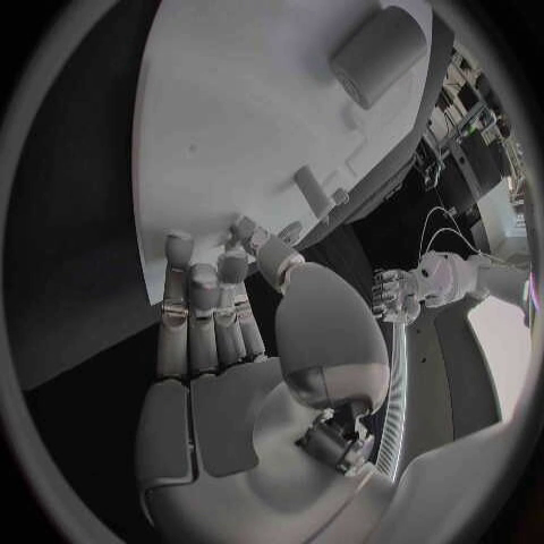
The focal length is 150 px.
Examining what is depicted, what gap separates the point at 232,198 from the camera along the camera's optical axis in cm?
10.2

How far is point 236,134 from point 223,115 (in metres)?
0.012

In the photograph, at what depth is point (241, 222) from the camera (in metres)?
0.120

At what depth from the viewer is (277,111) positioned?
64 mm

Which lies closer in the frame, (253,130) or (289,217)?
(253,130)

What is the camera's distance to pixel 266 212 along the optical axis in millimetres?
156

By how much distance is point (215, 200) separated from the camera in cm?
9.2

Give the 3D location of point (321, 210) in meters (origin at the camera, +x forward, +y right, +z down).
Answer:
(0.113, 0.042, -0.038)

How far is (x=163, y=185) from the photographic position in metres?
0.058

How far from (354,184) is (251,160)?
0.985 ft

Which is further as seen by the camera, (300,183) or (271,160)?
(300,183)

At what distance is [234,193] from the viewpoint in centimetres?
9.8

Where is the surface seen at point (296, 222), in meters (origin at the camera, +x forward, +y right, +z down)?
(0.260, 0.051, -0.068)

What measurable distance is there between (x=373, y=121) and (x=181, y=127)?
19.2cm

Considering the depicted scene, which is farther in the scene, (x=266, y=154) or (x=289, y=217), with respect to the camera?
(x=289, y=217)

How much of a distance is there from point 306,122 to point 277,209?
0.090 metres

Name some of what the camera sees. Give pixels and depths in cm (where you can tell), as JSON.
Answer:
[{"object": "grey cylinder", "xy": [381, 44]}, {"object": "small peg", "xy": [307, 187], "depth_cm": 11.6}]

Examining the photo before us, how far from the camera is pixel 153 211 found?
6.5 cm
